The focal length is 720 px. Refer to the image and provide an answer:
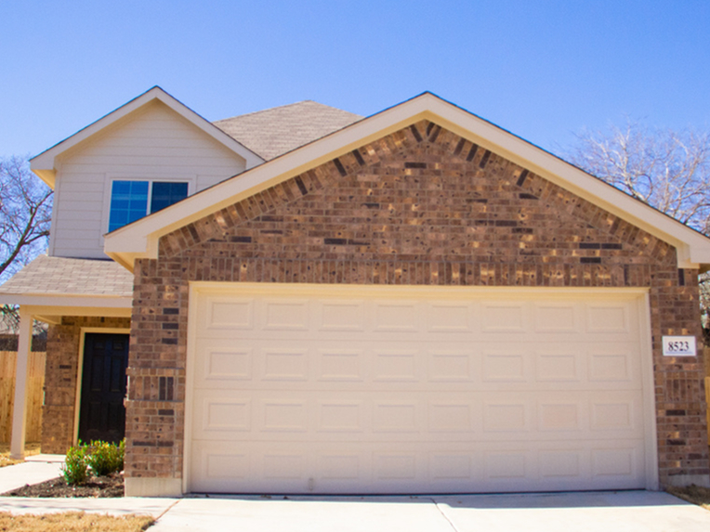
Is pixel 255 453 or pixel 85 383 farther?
pixel 85 383

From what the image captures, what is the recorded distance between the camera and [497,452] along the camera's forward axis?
8.68m

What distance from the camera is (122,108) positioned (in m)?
13.3

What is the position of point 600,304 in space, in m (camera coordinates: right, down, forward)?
(3.11, 0.49, 8.96)

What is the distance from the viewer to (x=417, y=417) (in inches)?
342

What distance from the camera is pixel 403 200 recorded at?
8.89 meters

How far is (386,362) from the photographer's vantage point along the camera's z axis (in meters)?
8.78

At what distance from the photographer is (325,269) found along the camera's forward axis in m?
8.68

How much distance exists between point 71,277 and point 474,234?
7221 mm

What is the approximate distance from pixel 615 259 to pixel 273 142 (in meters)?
8.14

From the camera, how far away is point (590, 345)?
29.1 ft

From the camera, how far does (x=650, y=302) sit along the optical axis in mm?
8780

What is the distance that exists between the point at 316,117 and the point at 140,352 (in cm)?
920

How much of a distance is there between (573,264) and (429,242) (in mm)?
1814

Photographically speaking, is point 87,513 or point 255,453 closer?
point 87,513

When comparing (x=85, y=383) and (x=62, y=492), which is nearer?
(x=62, y=492)

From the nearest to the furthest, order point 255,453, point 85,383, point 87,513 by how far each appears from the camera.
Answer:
point 87,513, point 255,453, point 85,383

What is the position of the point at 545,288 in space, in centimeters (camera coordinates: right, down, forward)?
(235, 27, 876)

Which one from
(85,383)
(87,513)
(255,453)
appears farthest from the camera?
(85,383)

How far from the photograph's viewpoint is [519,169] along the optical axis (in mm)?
9023

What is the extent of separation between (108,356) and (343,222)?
6347 millimetres

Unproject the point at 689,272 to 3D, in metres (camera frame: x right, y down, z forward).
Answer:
(4.18, 0.08, 8.83)

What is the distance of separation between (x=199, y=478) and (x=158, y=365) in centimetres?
143
